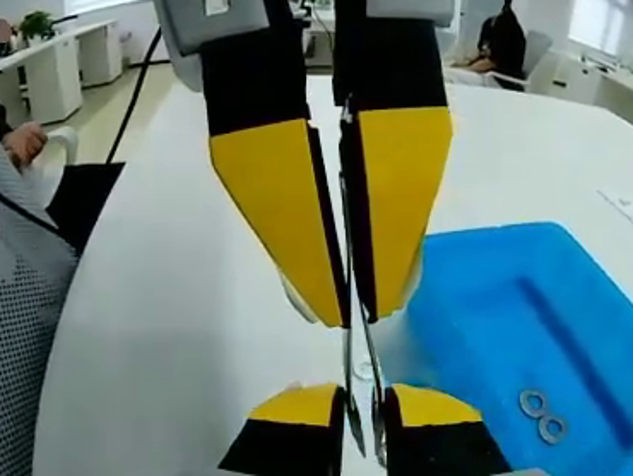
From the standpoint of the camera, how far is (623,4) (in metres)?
2.963

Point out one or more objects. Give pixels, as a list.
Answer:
- tweezers (375, 367)

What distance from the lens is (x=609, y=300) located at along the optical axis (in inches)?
6.39

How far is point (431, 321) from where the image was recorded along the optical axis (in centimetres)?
18.2

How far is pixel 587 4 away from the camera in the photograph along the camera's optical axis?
3.056m

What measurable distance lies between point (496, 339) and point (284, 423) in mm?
168

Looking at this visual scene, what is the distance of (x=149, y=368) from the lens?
18.2 centimetres

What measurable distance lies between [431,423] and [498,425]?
7.1cm

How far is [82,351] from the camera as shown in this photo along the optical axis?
183mm

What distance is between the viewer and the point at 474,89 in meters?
0.681

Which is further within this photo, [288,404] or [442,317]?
[442,317]

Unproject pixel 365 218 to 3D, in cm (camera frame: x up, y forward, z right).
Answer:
(0.4, 7.6, 1.0)

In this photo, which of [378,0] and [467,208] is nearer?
[378,0]

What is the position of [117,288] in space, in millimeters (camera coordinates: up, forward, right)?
(-36, 226, -141)

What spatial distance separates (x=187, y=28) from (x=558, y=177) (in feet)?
1.522

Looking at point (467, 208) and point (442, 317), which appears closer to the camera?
point (442, 317)

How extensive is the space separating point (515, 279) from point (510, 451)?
149mm

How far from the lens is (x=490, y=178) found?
0.367 meters
